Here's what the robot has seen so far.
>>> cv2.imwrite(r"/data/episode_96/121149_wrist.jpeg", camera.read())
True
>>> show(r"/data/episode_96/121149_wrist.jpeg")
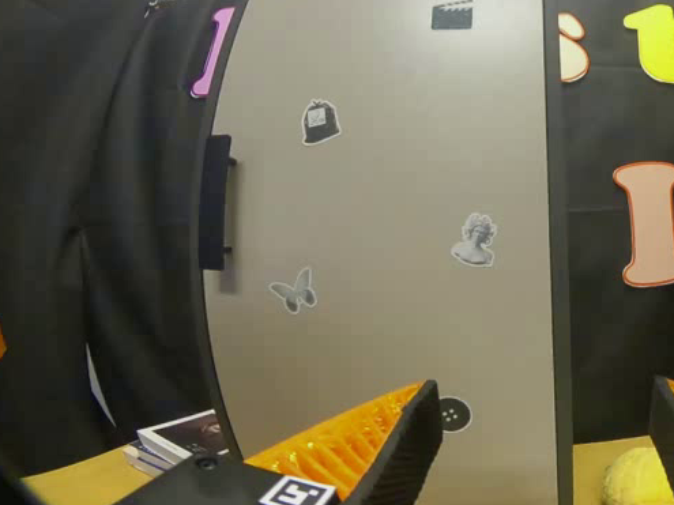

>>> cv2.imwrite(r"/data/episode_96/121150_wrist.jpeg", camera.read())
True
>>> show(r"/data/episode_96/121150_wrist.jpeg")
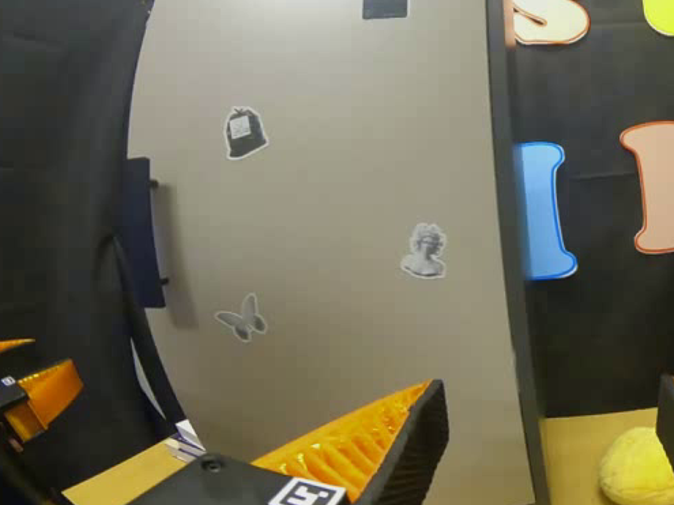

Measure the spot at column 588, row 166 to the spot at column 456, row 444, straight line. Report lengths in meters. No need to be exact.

0.68 metres.

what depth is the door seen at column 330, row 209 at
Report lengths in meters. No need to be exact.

0.39 metres.

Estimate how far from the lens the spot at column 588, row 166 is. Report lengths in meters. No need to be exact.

0.75 metres.

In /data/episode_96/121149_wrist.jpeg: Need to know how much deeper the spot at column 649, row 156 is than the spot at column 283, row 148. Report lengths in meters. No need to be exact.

0.37 metres.

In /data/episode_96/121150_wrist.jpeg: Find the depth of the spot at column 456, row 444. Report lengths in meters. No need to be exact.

0.39 metres.

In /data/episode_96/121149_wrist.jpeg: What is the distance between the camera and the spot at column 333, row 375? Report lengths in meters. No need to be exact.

0.43 metres.

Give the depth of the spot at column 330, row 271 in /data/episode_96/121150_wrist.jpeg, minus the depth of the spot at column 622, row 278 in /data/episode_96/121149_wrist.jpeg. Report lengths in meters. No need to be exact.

-0.50 metres.

